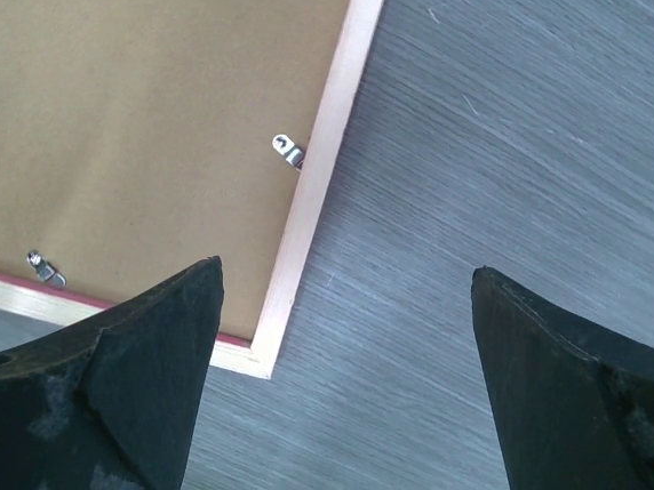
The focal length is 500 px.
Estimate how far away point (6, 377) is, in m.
0.061
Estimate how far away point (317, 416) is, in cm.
27.9
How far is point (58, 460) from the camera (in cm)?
6.9
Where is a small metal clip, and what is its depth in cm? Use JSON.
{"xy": [52, 278], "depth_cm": 24.7}
